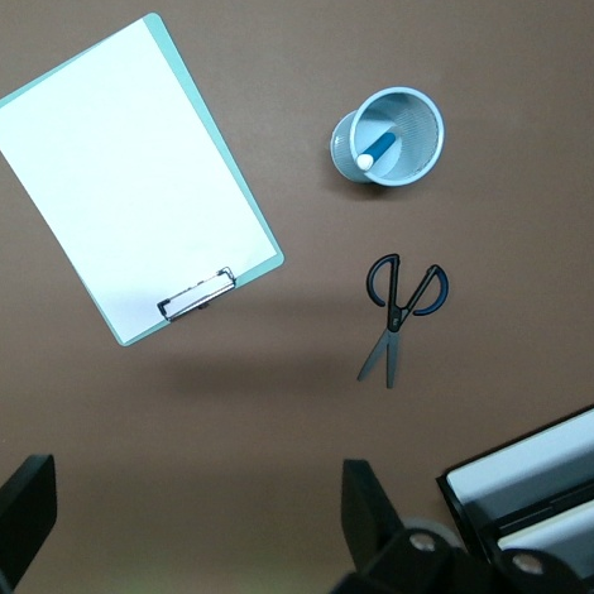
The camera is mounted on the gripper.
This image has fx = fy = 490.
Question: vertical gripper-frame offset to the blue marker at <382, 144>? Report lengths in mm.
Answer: The gripper-frame vertical offset from the gripper line to the blue marker at <382, 144> comes out to 175 mm up.

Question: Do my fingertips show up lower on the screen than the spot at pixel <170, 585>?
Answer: No.

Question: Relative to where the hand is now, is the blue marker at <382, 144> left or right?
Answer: With respect to the fingers, the blue marker at <382, 144> is located on the right.

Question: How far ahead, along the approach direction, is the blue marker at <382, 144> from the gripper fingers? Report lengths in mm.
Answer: Along where the gripper points, the separation between its tips and the blue marker at <382, 144> is 376 mm.

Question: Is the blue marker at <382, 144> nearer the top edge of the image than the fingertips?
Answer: Yes.

